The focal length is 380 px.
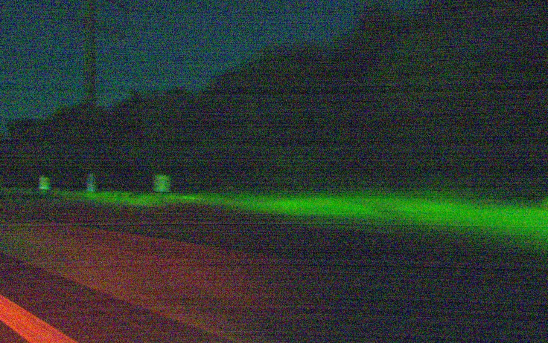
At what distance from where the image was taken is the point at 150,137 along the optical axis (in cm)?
4436

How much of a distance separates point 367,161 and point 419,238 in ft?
84.9

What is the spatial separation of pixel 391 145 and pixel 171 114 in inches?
923

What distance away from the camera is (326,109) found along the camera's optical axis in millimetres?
30394

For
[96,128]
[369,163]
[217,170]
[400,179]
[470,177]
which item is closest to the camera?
[470,177]

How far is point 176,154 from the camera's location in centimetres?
3954

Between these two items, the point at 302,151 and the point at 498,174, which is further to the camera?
the point at 302,151

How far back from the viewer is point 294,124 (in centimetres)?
3600

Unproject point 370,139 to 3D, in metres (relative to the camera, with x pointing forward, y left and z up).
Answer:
(27.46, -6.94, 2.21)

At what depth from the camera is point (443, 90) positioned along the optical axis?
22.9 metres

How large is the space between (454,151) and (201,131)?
23178 mm

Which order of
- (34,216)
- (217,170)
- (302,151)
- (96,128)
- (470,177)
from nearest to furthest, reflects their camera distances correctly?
(34,216) < (470,177) < (302,151) < (217,170) < (96,128)

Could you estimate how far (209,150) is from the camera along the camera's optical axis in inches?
1432

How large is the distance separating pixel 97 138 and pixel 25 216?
1801 inches

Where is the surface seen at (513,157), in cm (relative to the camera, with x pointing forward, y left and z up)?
(2417, -1485, 83)

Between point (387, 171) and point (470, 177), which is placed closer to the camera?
point (470, 177)

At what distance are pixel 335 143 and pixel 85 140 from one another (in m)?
36.8

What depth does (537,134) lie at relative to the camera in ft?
78.8

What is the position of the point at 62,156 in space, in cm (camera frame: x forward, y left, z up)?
(5425, 3143, 212)

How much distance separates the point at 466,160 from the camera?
2474 centimetres

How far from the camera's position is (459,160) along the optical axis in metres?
24.8

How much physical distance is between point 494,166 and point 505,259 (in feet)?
73.8

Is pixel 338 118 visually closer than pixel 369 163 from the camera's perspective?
No
